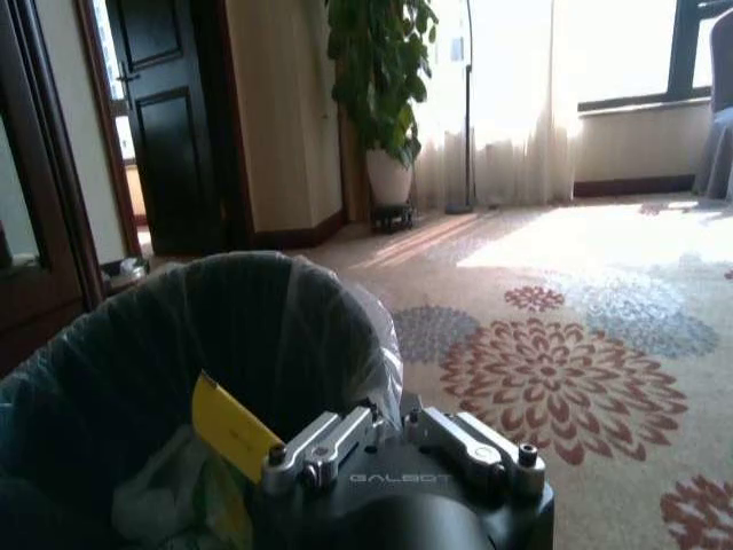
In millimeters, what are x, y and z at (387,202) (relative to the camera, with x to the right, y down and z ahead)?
(121, -404, 2509)

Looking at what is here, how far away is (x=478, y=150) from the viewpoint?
2892 mm

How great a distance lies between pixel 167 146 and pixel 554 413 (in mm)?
2483

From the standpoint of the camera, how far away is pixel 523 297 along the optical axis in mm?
1405

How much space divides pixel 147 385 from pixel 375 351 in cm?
14.8

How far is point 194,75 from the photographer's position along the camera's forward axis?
219.1 centimetres

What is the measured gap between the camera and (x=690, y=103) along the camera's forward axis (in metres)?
2.54

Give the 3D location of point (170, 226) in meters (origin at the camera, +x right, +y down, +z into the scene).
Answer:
(-1.366, -0.288, 2.538)

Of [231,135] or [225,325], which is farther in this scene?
[231,135]

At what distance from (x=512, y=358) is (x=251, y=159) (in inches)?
75.03

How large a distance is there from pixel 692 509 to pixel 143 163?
2.93m

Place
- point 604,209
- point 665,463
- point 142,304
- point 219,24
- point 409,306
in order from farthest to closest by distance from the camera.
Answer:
point 604,209
point 219,24
point 409,306
point 665,463
point 142,304

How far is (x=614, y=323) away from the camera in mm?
1163

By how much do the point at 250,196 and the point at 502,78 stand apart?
6.299ft

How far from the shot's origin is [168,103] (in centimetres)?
231.7

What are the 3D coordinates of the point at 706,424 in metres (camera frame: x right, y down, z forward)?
(0.701, 0.222, 0.770)

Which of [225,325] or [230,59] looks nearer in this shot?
[225,325]

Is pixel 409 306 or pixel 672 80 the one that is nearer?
pixel 409 306

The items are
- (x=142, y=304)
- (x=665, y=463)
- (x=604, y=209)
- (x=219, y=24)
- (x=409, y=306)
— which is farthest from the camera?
(x=604, y=209)

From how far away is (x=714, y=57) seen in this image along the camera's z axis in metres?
2.41

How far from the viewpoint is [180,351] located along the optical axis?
0.794 feet

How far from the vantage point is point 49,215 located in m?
0.82

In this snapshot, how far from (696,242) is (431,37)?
169.9cm
